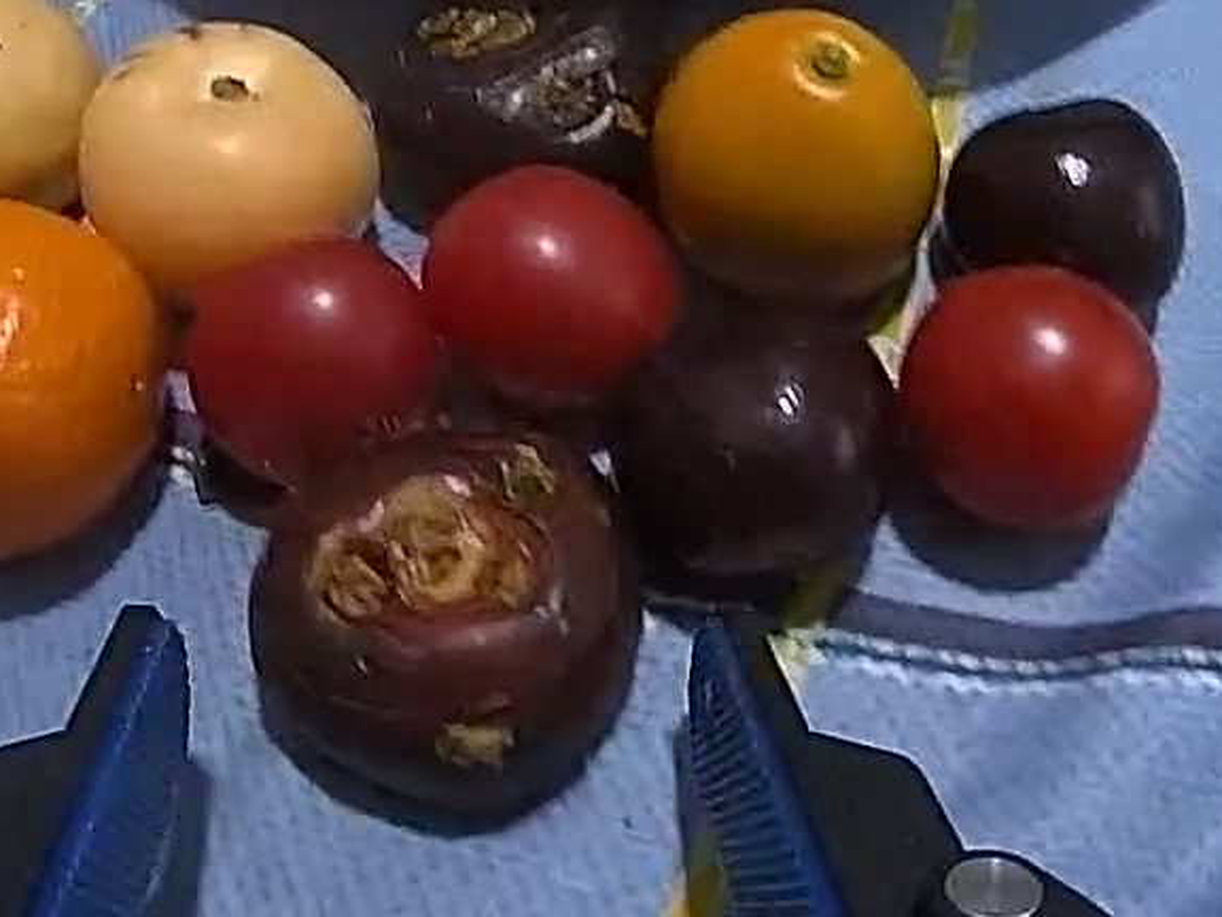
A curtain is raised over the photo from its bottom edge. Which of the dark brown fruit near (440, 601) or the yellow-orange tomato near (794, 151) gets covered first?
the dark brown fruit
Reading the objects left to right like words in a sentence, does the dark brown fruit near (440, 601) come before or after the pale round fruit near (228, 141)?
after
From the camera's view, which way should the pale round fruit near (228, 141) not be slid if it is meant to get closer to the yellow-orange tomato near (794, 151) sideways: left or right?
left
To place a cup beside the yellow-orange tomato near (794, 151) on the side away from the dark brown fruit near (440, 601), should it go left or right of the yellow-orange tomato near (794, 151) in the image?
right
